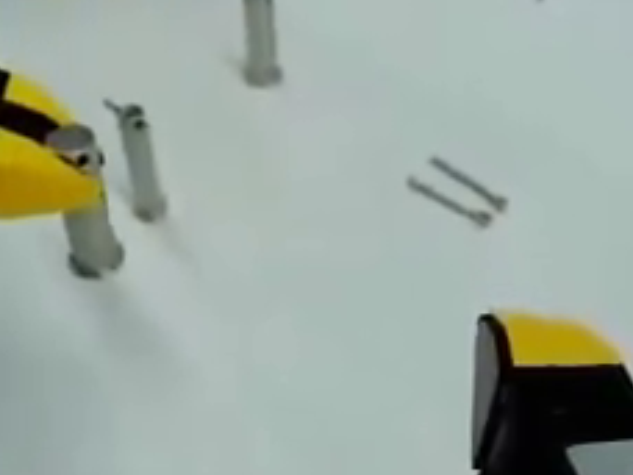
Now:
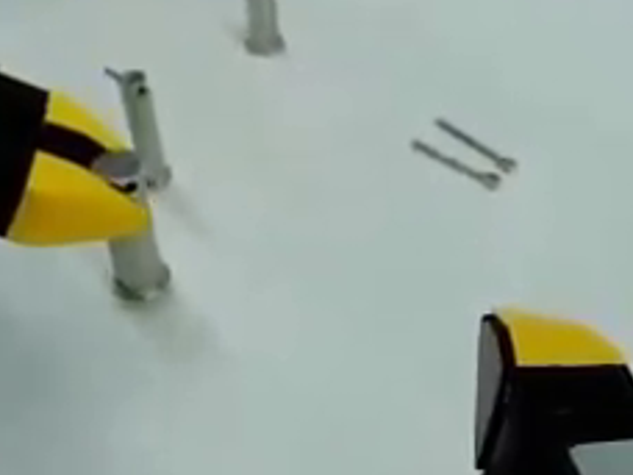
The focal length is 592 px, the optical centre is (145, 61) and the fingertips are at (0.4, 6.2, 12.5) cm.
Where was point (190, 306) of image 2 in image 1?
[182, 329]
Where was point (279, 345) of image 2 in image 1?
[271, 372]
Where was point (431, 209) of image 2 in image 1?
[425, 246]
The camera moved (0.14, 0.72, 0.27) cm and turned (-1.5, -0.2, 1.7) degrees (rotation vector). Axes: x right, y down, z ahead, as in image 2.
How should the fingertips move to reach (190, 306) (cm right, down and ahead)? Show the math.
In image 1: (182, 329)
Lens distortion: too large to triangulate
Estimated depth ≈ 22.9 cm
Right of the camera ≈ 1.8 cm
Down from the camera ≈ 10.1 cm
Offset = (right, down, depth) − fingertips = (1.8, 10.1, 22.9) − (0.4, 6.2, 12.5) = (1.4, 3.9, 10.4) cm
Between the fingers? no
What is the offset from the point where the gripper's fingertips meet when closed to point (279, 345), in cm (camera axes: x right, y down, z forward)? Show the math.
In image 1: (271, 372)
Lens distortion: too large to triangulate
Estimated depth ≈ 20.5 cm
Right of the camera ≈ 5.1 cm
Down from the camera ≈ 11.0 cm
Offset = (right, down, depth) − fingertips = (5.1, 11.0, 20.5) − (0.4, 6.2, 12.5) = (4.7, 4.8, 8.0) cm
Between the fingers? no
